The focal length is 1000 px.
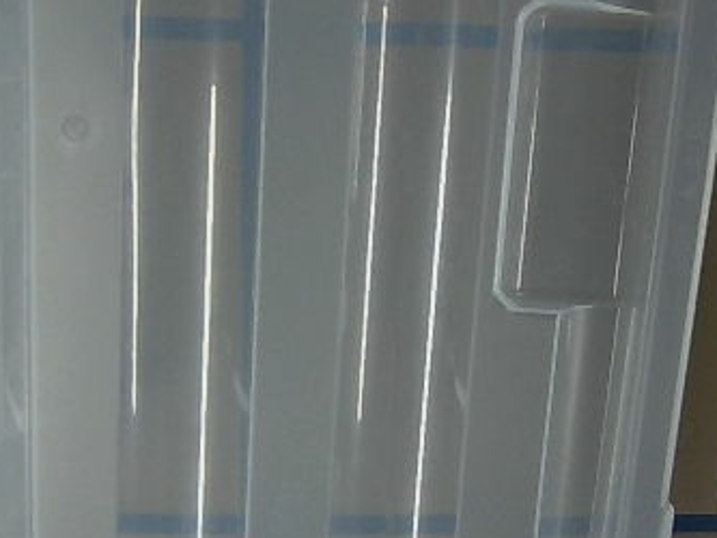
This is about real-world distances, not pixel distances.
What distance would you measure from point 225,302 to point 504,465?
159 mm

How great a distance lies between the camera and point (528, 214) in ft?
1.517

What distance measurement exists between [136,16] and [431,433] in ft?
0.780

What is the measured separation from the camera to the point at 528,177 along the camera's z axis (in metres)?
0.458

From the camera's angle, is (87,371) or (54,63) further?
(87,371)

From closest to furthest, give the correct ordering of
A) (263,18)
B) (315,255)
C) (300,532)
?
(263,18) → (315,255) → (300,532)

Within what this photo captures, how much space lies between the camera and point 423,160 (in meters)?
0.457

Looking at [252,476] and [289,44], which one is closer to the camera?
[289,44]

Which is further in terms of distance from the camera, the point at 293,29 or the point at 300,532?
the point at 300,532

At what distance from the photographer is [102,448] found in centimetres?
48.9

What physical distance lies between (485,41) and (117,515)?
0.940ft

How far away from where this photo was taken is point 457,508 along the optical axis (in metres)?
0.503

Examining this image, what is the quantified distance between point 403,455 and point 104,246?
0.569 ft

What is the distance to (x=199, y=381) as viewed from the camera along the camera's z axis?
1.594 ft

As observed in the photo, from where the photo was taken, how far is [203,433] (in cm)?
49.3

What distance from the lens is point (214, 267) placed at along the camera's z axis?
471 mm

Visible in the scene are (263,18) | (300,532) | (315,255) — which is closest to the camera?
(263,18)

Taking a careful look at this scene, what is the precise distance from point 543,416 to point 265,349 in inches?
5.46

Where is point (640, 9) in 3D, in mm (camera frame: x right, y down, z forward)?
(126, -116, 437)

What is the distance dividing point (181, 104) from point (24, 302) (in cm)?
11.5

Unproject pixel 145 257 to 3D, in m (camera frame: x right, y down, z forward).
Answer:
(-0.097, -0.006, 0.470)

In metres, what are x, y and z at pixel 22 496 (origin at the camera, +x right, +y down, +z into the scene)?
(-0.158, 0.107, 0.493)

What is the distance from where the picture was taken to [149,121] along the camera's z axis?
45.3 cm
